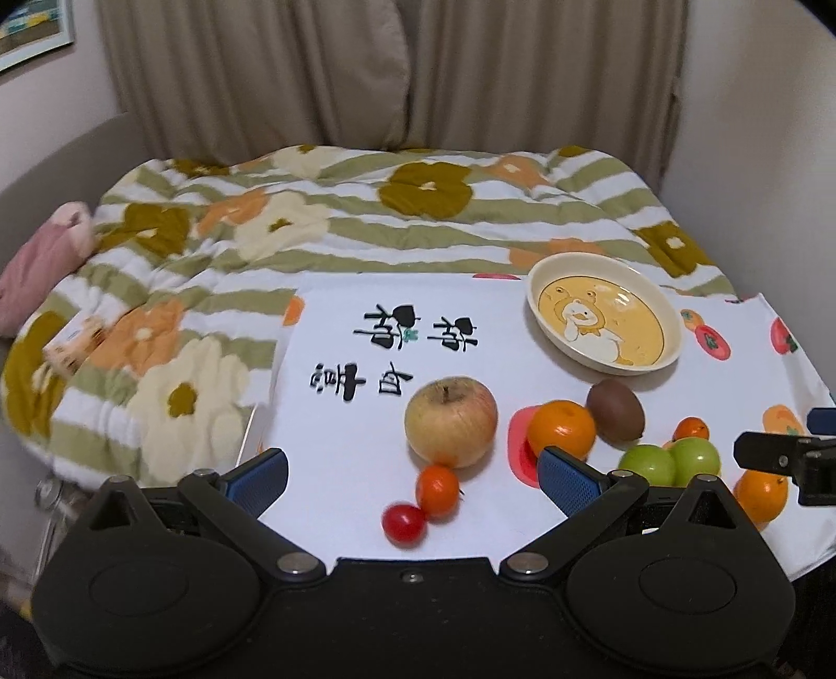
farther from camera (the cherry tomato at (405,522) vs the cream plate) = cream plate
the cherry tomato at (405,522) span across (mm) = 32
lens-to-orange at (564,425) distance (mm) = 289
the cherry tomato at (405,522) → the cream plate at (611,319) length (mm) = 332
